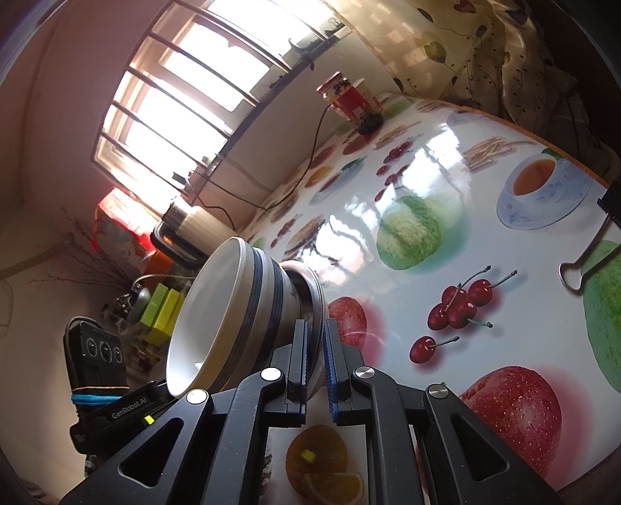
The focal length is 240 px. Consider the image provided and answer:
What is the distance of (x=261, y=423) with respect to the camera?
2.32 inches

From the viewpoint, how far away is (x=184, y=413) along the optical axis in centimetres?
5.4

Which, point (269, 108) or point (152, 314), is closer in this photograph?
point (269, 108)

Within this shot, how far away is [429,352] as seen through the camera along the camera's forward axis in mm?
128

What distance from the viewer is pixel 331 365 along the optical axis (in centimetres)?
8.2

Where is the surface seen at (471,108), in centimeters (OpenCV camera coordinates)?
(20.9, -20.0, 20.7)

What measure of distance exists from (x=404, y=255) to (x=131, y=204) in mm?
959

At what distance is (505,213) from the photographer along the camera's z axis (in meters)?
0.127

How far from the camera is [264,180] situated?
28.52 inches

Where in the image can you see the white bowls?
(229, 311)

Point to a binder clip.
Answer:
(585, 256)

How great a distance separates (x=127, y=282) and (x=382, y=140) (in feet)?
3.808

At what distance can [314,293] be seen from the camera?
5.27 inches

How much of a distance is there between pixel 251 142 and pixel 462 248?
673 millimetres

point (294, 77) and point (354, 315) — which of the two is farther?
point (294, 77)

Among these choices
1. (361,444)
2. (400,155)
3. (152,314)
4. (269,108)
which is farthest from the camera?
(152,314)

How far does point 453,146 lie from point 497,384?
9.20 inches

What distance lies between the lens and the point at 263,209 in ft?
2.261

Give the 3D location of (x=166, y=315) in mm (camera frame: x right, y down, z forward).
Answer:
(-443, 159, 630)
